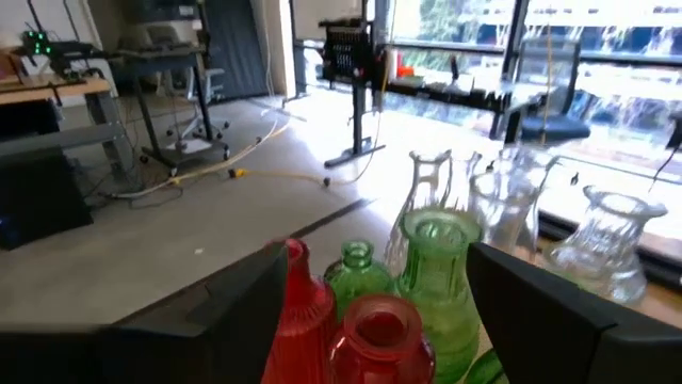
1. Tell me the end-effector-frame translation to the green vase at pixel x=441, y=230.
Right 5.0 cm, down 3.9 cm, forward 9.9 cm.
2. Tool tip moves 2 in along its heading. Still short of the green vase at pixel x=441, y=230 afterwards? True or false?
True.
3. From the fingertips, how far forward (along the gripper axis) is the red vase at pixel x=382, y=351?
2.5 cm.
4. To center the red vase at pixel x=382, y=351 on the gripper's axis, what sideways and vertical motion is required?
Right 0.7 cm, down 6.3 cm.
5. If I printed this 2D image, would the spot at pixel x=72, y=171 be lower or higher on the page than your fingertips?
Higher.
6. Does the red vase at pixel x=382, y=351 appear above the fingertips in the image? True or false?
False.
